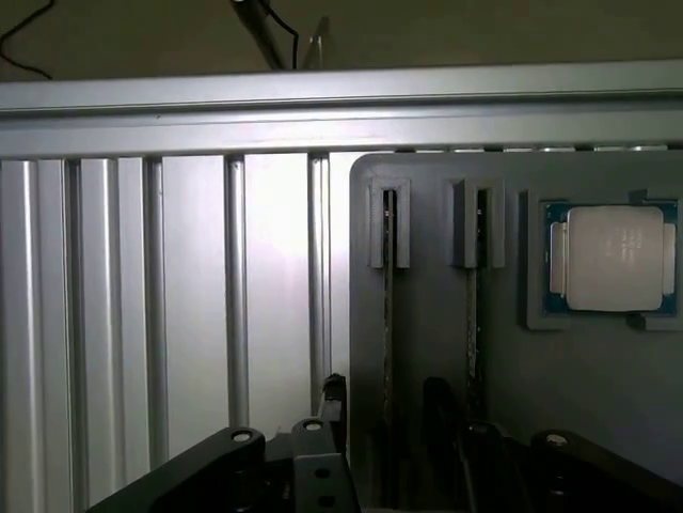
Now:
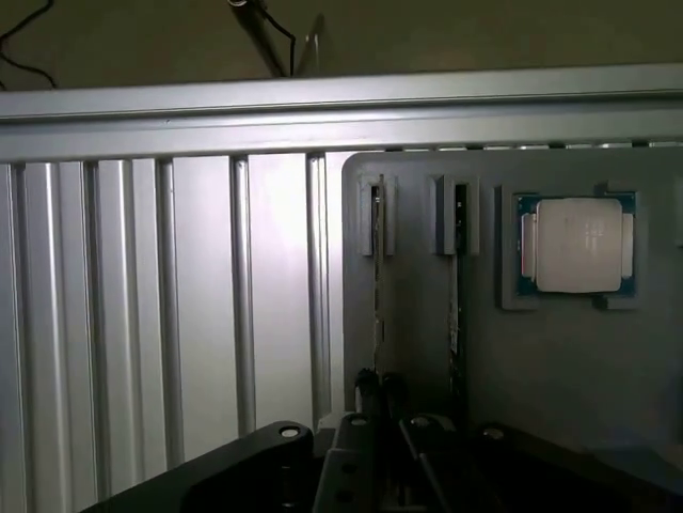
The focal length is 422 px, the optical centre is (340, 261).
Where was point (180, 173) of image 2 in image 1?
[170, 173]
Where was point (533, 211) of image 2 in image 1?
[563, 219]
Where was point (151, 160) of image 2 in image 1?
[138, 159]
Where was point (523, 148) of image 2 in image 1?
[546, 150]
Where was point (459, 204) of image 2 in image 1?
[479, 211]
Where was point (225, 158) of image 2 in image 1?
[219, 158]
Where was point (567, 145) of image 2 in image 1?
[595, 148]
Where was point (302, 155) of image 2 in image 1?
[304, 155]
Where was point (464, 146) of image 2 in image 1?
[482, 148]
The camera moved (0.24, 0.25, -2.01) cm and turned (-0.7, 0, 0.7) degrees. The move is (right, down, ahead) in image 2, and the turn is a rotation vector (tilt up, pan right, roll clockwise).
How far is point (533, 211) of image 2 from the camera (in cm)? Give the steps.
Match in image 1: (563, 219)
Lens distortion: small
Without the rotation = (563, 219) rotated by (0.7, 0, -0.7) degrees = (563, 211)
Parallax in x = 563 − 533 = 30 px
Pixels from centre = 563 − 340 = 223 px
Depth = (focal length × move right − pixels from centre × move ahead) ÷ parallax = (422 × 0.24 − 223 × (-2.01)) ÷ 30 = (101.28 − (-448.23)) ÷ 30 = 549.51 ÷ 30 = 18.3 cm
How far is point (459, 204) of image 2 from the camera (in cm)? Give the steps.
Match in image 1: (479, 211)
Lens distortion: small
Without the rotation = (479, 211) rotated by (0.7, 0, -0.7) degrees = (479, 204)
Parallax in x = 479 − 459 = 20 px
Pixels from centre = 479 − 340 = 139 px
Depth = (focal length × move right − pixels from centre × move ahead) ÷ parallax = (422 × 0.24 − 139 × (-2.01)) ÷ 20 = (101.28 − (-279.39)) ÷ 20 = 380.67 ÷ 20 = 19.0 cm
